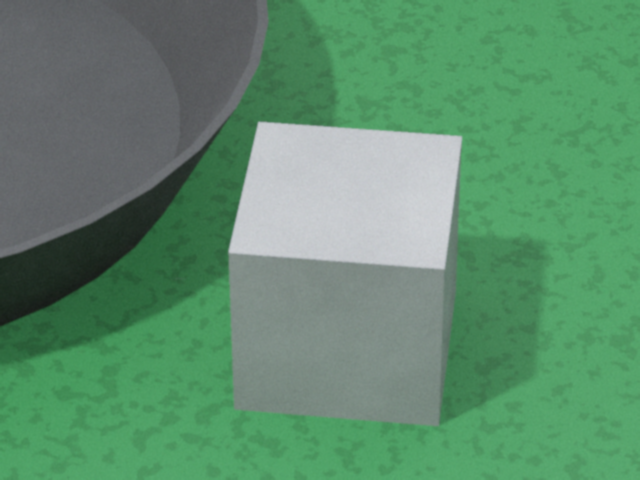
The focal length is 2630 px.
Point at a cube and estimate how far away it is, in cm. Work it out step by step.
Position in the image: (345, 273)
Opposite edges: (332, 417), (352, 129)
Apparent size = sqrt((352 - 332)**2 + (417 - 129)**2) = 289 px
True size ~ 7.7 cm
Distance from the camera = focal length * true size / apparent size = 2630 * 7.7 / 289 = 70.1 cm
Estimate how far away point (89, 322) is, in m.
0.725
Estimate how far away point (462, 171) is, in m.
0.776
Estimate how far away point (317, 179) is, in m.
0.686
